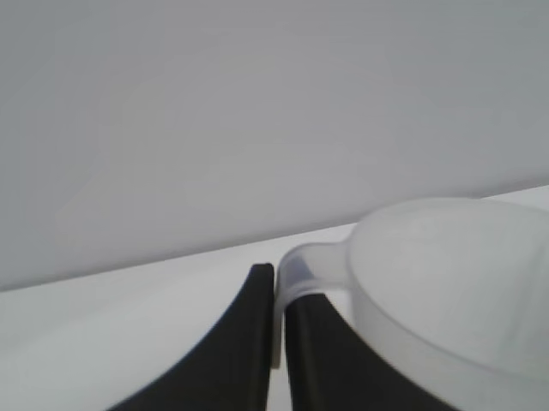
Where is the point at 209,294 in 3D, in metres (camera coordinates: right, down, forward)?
(-0.053, 0.076, 0.333)

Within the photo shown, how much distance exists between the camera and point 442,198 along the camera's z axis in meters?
0.378

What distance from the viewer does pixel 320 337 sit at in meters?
0.083

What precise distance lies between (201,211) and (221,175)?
38 millimetres

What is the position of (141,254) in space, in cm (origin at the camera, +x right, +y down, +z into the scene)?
(-11.7, 5.1, 37.5)

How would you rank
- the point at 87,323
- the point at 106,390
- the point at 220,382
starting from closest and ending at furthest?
the point at 220,382
the point at 106,390
the point at 87,323

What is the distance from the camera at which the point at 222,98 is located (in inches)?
12.05

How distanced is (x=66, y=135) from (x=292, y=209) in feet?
0.578

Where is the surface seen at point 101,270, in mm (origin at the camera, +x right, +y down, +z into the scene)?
(-152, 65, 379)

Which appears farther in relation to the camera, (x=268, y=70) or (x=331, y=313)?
(x=268, y=70)

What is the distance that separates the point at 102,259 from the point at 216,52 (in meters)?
0.200

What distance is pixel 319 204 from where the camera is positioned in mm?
367

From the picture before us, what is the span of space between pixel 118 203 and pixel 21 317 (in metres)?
0.116

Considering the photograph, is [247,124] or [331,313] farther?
[247,124]

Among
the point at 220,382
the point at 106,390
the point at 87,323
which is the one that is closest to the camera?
the point at 220,382

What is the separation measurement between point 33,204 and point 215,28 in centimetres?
19.1

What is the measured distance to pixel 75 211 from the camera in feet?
1.122

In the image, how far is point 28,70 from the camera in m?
0.281

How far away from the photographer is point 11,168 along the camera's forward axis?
317 millimetres

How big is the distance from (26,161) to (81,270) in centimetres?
10.7

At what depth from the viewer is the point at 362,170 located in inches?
13.90

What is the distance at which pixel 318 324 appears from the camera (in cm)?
8.8
